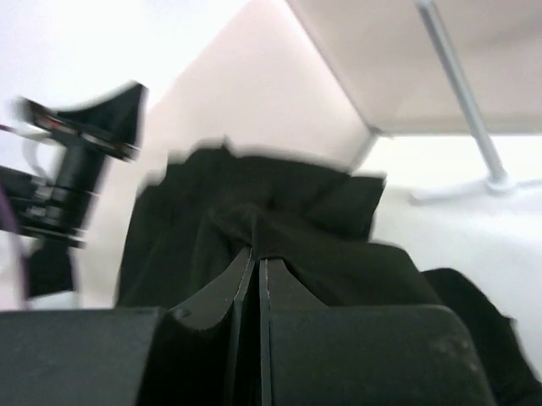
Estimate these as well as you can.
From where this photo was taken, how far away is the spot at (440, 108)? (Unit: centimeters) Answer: The spot at (440, 108) sits about 84.1 cm away.
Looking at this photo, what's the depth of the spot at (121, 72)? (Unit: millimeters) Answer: It's about 699 mm away.
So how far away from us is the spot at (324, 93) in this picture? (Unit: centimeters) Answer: It's about 100.2 cm away.
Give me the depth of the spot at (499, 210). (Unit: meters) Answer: Around 0.633 m.
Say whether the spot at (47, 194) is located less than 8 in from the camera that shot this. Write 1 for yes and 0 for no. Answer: 0
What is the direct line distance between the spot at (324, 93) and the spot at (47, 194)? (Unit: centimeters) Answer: Just about 81.2 cm.
